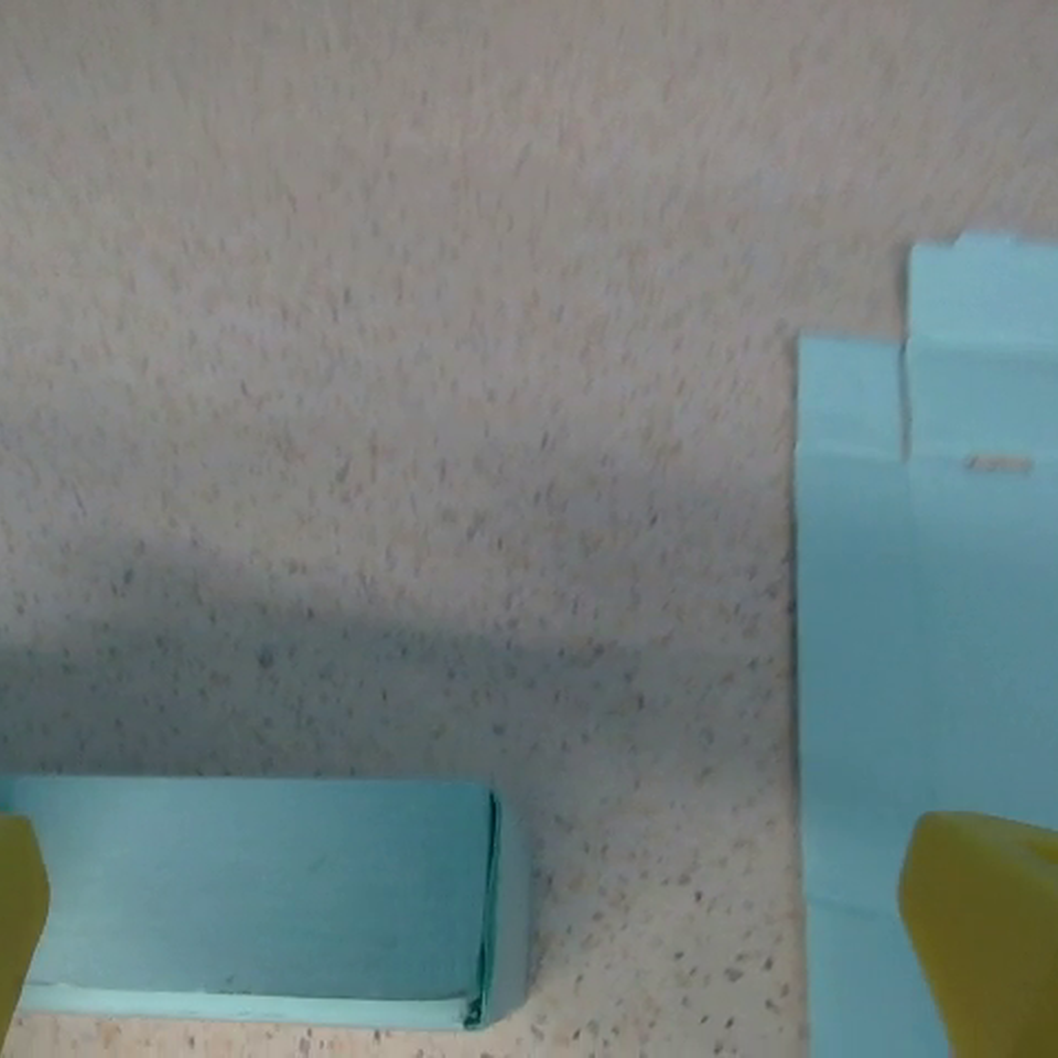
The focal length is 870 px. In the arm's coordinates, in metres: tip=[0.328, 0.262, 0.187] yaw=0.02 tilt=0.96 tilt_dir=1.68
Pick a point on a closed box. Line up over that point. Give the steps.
Closed box: pixel (258, 893)
Spot straight below the gripper: (545, 944)
Gap right in the picture ≈ -0.047 m
Gap up in the picture ≈ 0.004 m
Picture right, in the arm's axes = (cos(yaw), sin(yaw)) = (cos(0.02), sin(0.02)) = (1.000, 0.020)
Picture up, in the arm's axes = (-sin(yaw), cos(yaw)) = (-0.020, 1.000)
Move = gap right · picture right + gap up · picture up = -0.047 · (1.000, 0.020) + 0.004 · (-0.020, 1.000) = (-0.047, 0.003) m
Target = tip + move = (0.328, 0.262) + (-0.047, 0.003) = (0.281, 0.265) m
Length of the move = √((-0.047)² + 0.003²) = 0.047 m
Lined up already (within 0.02 m)? 0.047 ≥ 0.02, so no
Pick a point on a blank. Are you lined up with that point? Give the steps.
Blank: pixel (984, 664)
Spot straight below the gripper: (545, 944)
Gap right in the picture ≈ 0.137 m
Gap up in the picture ≈ 0.074 m
Picture right, in the arm's axes = (cos(yaw), sin(yaw)) = (cos(0.02), sin(0.02)) = (1.000, 0.020)
Picture up, in the arm's axes = (-sin(yaw), cos(yaw)) = (-0.020, 1.000)
Move = gap right · picture right + gap up · picture up = 0.137 · (1.000, 0.020) + 0.074 · (-0.020, 1.000) = (0.136, 0.077) m
Target = tip + move = (0.328, 0.262) + (0.136, 0.077) = (0.464, 0.339) m
Length of the move = √(0.136² + 0.077²) = 0.156 m
Lined up (within 0.02 m)? 0.156 ≥ 0.02, so no
